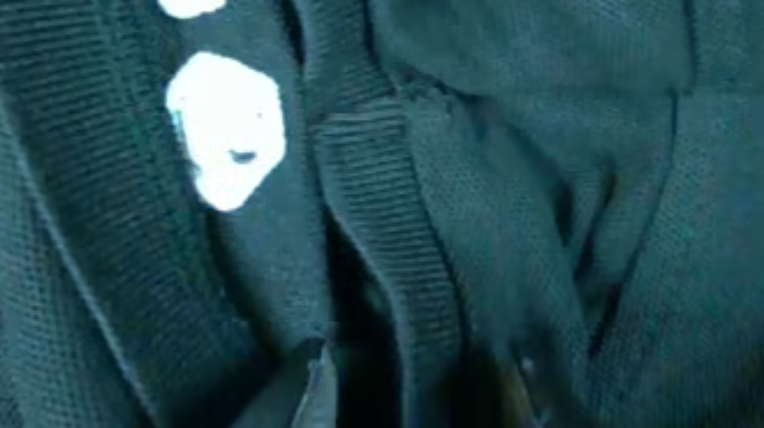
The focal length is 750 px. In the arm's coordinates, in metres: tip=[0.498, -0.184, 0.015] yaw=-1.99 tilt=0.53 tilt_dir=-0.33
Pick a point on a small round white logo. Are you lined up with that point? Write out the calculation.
Small round white logo: pixel (228, 133)
Where the gripper would land: (417, 374)
Error right in the picture ≈ -0.026 m
Error up in the picture ≈ 0.030 m
Picture right, in the arm's axes = (cos(yaw), sin(yaw)) = (cos(-1.99), sin(-1.99)) = (-0.407, -0.913)
Picture up, in the arm's axes = (-sin(yaw), cos(yaw)) = (0.913, -0.407)
Move = error right × picture right + error up × picture up = -0.026 × (-0.407, -0.913) + 0.030 × (0.913, -0.407) = (0.038, 0.012) m
Goal = tip + move = (0.498, -0.184) + (0.038, 0.012) = (0.536, -0.172) m
Length of the move = √(0.038² + 0.012²) = 0.040 m
Lined up (within 0.02 m)? 0.040 ≥ 0.02, so no
